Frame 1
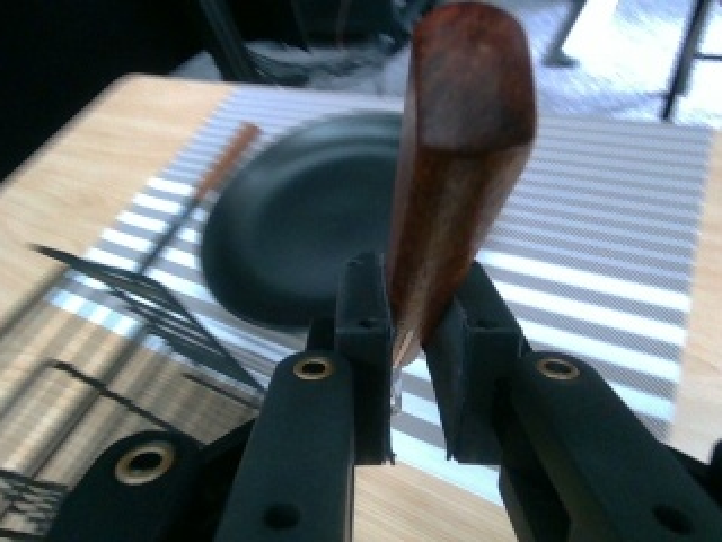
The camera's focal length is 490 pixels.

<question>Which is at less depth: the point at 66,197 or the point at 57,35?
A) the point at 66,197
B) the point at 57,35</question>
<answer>A</answer>
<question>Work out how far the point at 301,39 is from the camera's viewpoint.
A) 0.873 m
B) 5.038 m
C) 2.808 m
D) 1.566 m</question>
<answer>D</answer>
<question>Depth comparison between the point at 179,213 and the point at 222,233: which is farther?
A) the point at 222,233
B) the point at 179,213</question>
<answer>B</answer>
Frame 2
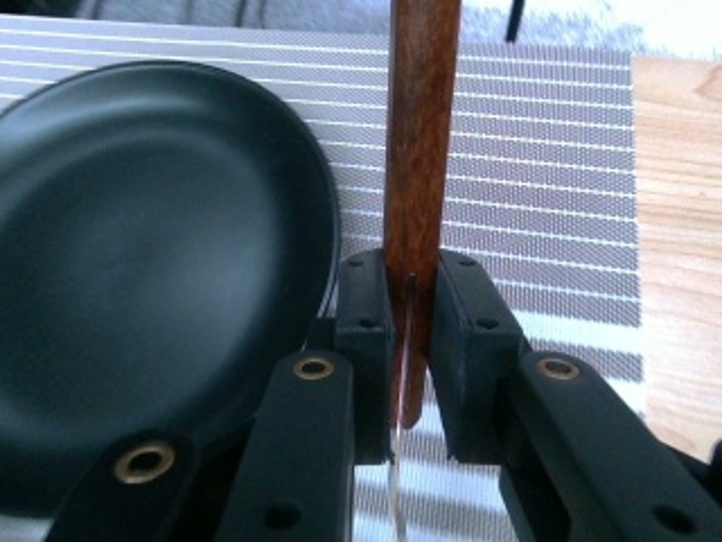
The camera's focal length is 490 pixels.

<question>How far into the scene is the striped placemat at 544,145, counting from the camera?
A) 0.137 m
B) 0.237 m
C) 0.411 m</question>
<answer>B</answer>
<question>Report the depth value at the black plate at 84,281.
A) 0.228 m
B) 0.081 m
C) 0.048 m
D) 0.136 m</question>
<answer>A</answer>
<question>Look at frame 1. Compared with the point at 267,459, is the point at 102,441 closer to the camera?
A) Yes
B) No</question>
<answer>B</answer>
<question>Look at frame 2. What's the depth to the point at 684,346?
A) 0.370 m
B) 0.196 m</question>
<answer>B</answer>
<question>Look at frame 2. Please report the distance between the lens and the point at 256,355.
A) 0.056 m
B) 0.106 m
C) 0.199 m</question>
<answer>C</answer>
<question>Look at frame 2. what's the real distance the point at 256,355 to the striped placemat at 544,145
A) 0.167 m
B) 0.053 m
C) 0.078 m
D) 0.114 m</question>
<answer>A</answer>
